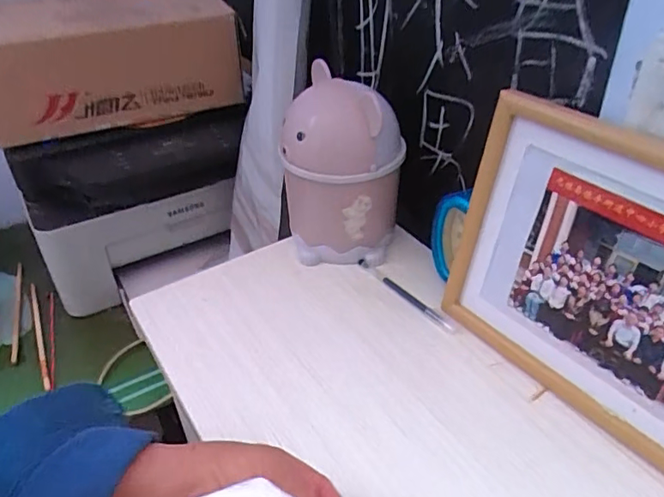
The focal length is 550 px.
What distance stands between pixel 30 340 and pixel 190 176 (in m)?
0.33

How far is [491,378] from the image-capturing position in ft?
1.67

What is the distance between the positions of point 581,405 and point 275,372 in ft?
0.89

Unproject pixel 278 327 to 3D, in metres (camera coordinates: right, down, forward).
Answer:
(-0.055, 0.081, 0.565)

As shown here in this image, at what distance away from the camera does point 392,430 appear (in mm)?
472

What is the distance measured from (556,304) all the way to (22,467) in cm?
40.9

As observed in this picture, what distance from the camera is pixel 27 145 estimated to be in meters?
0.70

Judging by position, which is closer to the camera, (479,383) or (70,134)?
(479,383)

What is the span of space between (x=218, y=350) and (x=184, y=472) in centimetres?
22.4

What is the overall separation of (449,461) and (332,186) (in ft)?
0.93

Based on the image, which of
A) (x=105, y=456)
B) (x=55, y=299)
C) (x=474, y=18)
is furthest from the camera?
(x=55, y=299)

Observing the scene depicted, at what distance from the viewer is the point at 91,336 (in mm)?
801

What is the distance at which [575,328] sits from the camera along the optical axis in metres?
0.47

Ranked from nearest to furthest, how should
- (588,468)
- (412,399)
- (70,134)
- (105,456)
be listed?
(105,456)
(588,468)
(412,399)
(70,134)

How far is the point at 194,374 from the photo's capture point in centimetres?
52.4

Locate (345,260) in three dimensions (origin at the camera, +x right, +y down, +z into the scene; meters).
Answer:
(0.015, 0.014, 0.635)

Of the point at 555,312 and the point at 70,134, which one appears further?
the point at 70,134

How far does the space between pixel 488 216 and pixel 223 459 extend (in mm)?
316

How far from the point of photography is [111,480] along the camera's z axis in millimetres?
316

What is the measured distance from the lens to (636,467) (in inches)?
17.24

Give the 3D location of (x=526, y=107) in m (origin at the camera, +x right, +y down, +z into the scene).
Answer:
(0.158, -0.115, 0.451)

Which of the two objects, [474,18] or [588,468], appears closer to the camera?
[588,468]

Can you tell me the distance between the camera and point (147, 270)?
83.9cm
